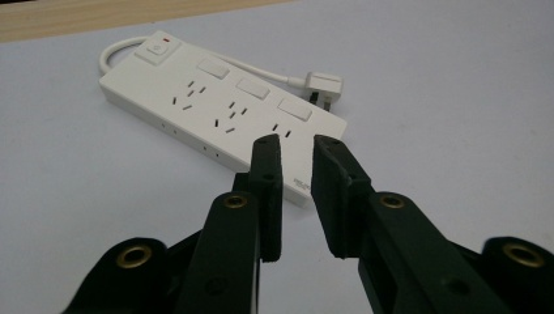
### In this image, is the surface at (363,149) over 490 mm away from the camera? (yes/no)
no

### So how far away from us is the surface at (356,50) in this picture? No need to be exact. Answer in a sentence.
The surface at (356,50) lies at roughly 335 mm from the camera.

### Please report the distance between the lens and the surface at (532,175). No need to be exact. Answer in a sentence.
The distance between the camera and the surface at (532,175) comes out to 281 mm.

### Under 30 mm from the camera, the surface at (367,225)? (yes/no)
no

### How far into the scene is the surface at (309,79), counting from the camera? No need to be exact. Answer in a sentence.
The distance between the lens and the surface at (309,79) is 267 mm.

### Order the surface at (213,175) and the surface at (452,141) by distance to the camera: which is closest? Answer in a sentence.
Of the surface at (452,141) and the surface at (213,175), the one nearer the lens is the surface at (213,175).

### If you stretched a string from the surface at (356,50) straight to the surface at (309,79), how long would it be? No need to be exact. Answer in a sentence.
In the real scene, the surface at (356,50) and the surface at (309,79) are separated by 107 mm, point to point.

